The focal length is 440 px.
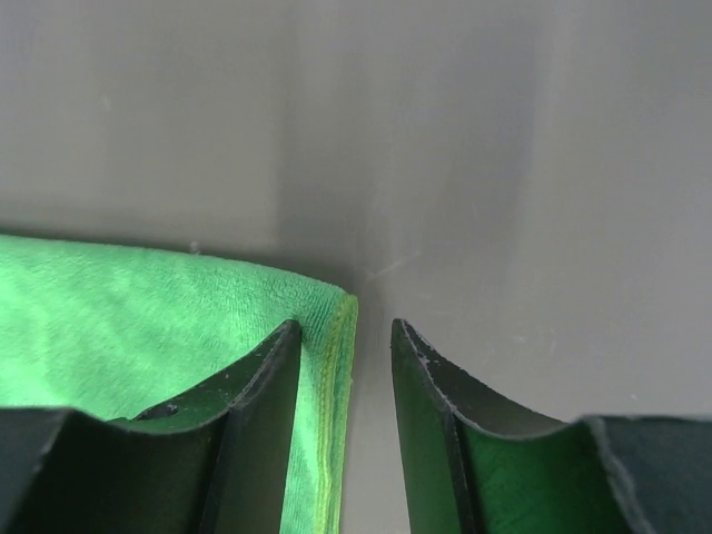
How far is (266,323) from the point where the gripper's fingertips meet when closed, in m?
0.030

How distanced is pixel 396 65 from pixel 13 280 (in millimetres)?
159

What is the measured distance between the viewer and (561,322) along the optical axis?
17.1cm

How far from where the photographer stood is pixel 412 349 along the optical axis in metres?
0.113

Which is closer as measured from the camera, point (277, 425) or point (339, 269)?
point (277, 425)

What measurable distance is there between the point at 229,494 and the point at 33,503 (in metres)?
0.037

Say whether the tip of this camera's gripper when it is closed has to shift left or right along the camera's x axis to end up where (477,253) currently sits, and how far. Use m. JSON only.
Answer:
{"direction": "right", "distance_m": 0.050}

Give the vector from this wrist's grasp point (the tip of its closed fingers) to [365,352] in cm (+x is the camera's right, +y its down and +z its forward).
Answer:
(0.7, 1.2, 2.2)

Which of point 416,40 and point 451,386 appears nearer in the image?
point 451,386

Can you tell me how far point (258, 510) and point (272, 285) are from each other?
8.3 centimetres

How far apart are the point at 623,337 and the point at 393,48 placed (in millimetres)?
142

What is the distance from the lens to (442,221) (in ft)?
0.530

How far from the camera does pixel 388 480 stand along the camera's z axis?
18.4 cm

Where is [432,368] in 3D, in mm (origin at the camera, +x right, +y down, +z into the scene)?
(17, 22, 100)

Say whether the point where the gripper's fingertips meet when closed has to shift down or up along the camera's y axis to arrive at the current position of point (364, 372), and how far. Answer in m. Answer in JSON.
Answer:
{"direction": "down", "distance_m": 0.020}

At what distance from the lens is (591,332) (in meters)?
0.172

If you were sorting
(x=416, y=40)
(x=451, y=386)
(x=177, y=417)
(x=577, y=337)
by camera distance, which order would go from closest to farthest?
(x=177, y=417), (x=451, y=386), (x=416, y=40), (x=577, y=337)

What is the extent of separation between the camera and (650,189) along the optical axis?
0.161 meters

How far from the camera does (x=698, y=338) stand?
6.84 inches

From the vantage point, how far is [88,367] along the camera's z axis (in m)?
0.168

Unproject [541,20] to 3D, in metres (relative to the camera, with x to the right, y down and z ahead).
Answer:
(0.064, -0.086, 0.148)

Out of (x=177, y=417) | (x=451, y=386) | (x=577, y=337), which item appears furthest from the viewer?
(x=577, y=337)

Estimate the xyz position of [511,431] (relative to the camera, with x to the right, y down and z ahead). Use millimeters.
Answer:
(23, 24, 64)

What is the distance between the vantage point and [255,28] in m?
0.147

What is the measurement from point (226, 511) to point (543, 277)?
141mm

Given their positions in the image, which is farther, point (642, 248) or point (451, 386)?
point (642, 248)

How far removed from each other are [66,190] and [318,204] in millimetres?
92
